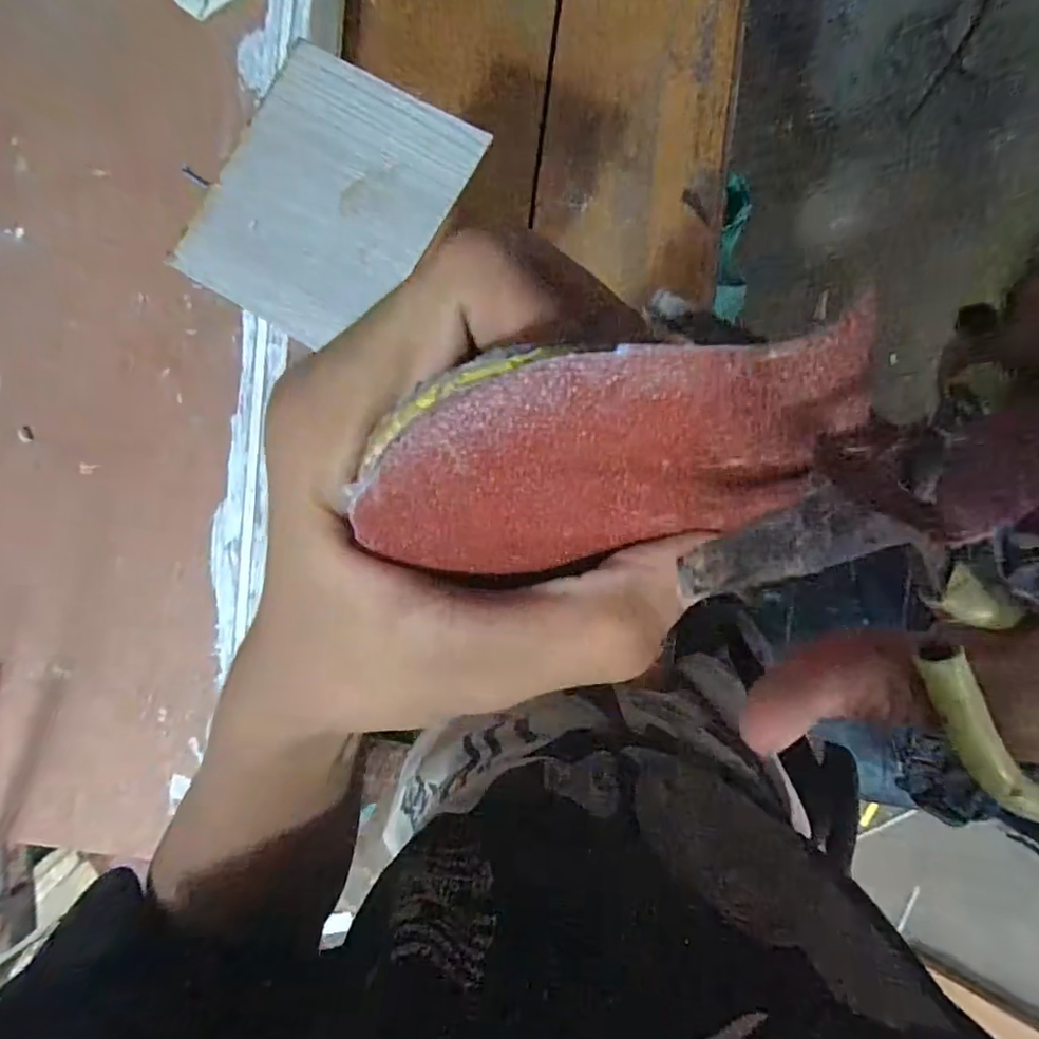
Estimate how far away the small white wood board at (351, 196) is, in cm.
32.8
